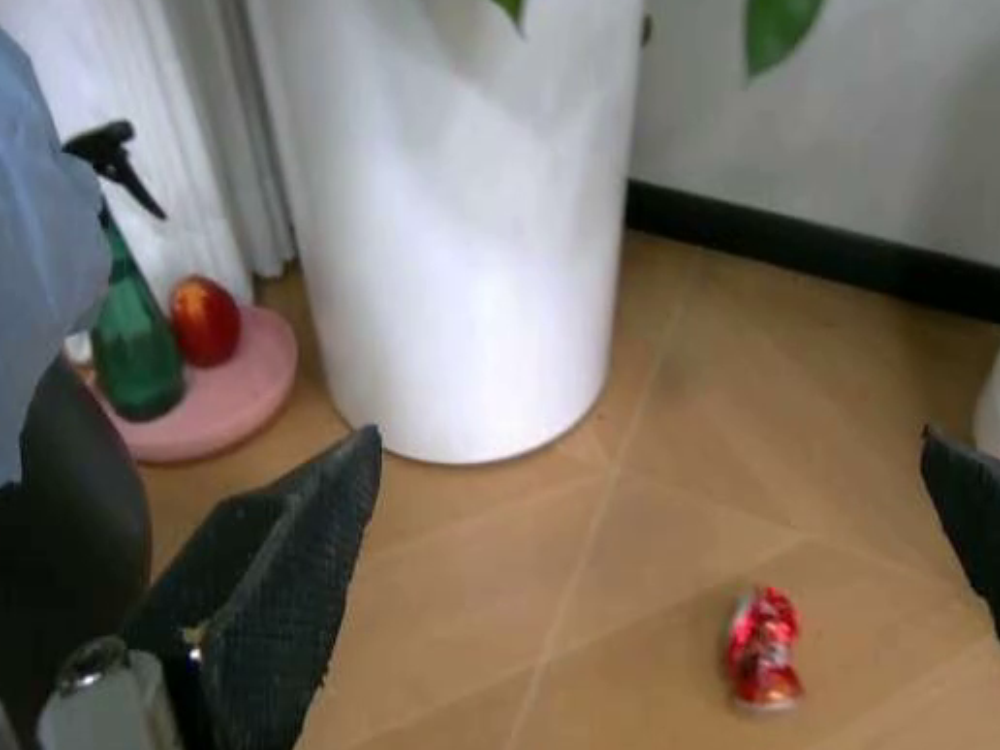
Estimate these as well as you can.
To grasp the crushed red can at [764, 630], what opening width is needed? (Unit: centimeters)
I'd estimate 5.0 cm.
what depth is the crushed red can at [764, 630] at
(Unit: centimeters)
It's about 50.0 cm away.
